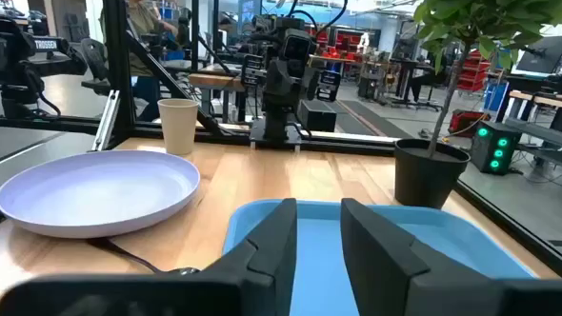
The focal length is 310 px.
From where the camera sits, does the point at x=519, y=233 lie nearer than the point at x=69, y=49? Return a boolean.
True
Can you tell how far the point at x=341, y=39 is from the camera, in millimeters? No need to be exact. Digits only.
4914
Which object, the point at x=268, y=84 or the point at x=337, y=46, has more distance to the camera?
point at x=337, y=46
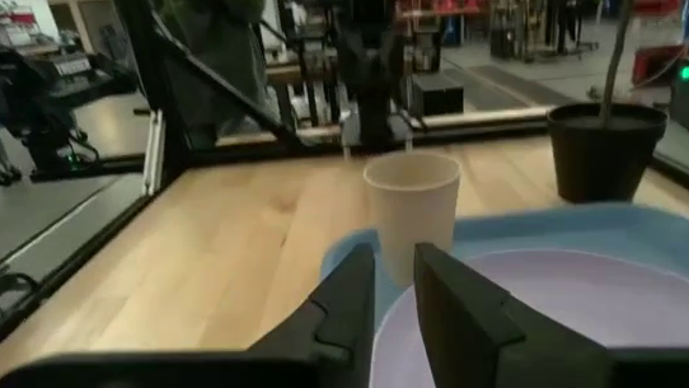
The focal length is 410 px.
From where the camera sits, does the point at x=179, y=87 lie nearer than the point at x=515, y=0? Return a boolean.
True
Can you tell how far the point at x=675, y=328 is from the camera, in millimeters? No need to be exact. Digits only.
287
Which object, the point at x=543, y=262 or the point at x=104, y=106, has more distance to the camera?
point at x=104, y=106
